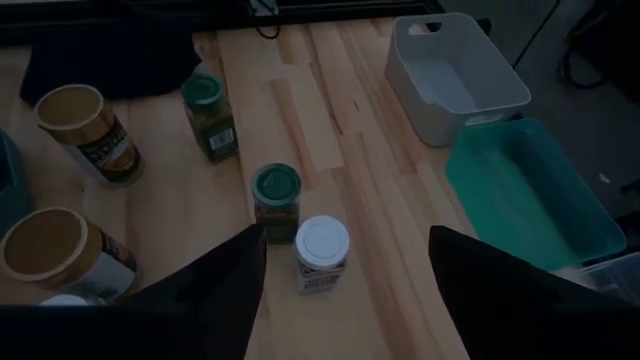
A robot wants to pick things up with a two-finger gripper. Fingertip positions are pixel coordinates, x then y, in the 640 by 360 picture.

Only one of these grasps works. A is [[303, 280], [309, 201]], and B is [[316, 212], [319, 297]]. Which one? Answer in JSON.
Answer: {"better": "B", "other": "blocked"}

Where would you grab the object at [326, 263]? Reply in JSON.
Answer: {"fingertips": [[282, 256], [354, 248]]}

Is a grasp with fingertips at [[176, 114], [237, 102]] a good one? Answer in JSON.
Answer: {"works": true}

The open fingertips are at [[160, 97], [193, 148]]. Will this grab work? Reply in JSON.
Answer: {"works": false, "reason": "slips"}

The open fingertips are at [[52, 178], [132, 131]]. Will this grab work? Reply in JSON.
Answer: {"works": false, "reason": "slips"}

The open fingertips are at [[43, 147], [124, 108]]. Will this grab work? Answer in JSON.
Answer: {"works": true}

